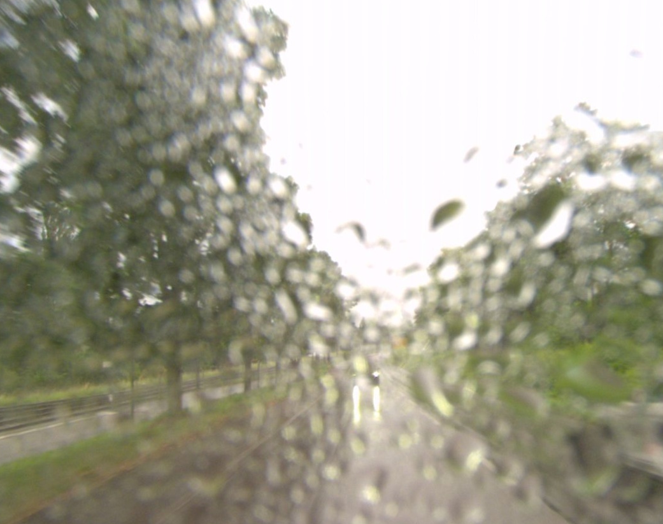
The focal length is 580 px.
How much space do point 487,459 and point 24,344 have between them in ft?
24.9

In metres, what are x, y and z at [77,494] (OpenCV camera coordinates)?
(-3.07, 2.82, 6.88)

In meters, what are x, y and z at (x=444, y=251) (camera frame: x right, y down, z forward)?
(15.65, -1.21, 79.52)

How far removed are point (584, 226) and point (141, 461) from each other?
117ft

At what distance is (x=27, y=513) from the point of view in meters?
5.81

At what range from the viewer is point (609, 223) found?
33.4 metres

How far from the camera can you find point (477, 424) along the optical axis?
45.8ft

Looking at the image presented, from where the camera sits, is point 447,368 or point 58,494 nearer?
point 58,494

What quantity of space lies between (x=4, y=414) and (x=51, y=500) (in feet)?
101

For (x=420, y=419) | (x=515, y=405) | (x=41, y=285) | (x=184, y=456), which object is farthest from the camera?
(x=515, y=405)

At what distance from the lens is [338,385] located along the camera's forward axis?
3636 cm

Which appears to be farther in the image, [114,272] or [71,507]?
[114,272]

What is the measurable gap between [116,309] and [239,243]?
339 centimetres

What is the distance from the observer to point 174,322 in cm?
1453

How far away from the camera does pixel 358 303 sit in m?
63.6

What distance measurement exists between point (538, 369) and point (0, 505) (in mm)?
19158

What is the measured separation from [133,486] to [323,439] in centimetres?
563

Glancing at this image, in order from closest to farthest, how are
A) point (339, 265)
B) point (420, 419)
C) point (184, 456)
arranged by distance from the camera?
point (184, 456) < point (420, 419) < point (339, 265)

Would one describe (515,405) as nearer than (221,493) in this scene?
No

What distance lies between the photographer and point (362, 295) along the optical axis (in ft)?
206

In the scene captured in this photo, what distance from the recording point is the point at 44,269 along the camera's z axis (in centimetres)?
1087

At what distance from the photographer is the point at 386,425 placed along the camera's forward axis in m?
14.4

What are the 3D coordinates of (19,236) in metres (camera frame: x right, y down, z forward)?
(-4.24, -0.28, 8.48)
